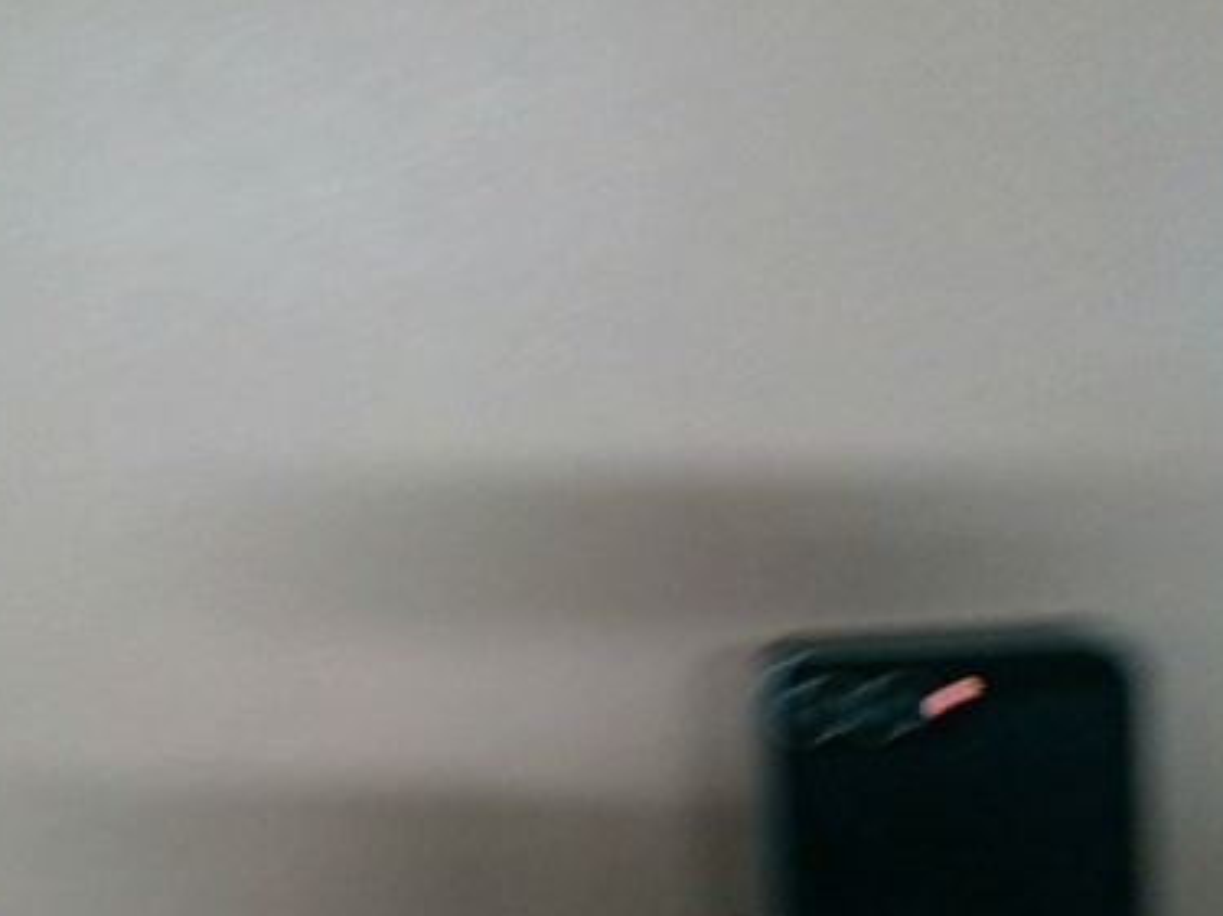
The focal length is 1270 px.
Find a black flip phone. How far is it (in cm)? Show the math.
Location: (950, 852)
Opposite edges: (760, 847), (1135, 832)
Size in the image = sqrt((1135 - 760)^2 + (847 - 832)^2) = 375 px
Physical size: about 6.2 cm
Distance from the camera = focal length * physical size / size in the image = 1270 * 6.2 / 375 = 21.0 cm
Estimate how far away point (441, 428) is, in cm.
25.2
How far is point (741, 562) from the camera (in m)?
0.251
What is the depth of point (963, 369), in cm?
24.3
